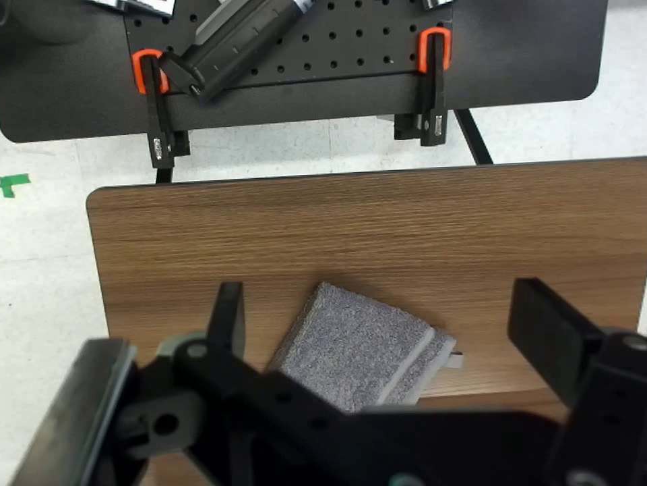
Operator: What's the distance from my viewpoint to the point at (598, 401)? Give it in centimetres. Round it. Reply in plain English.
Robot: The camera sees the point at (598, 401) at a depth of 9 cm.
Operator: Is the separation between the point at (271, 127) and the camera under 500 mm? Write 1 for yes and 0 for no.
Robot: 0
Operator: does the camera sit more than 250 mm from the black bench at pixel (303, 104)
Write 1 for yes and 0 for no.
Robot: 1
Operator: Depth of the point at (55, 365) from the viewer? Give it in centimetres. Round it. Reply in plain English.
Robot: Along the camera's viewing axis, the point at (55, 365) is 128 cm out.
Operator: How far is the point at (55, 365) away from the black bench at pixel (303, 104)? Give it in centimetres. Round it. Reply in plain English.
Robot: The Euclidean distance from the point at (55, 365) to the black bench at pixel (303, 104) measures 114 cm.
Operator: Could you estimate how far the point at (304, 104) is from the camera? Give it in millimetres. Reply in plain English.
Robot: The point at (304, 104) lies at roughly 509 mm from the camera.
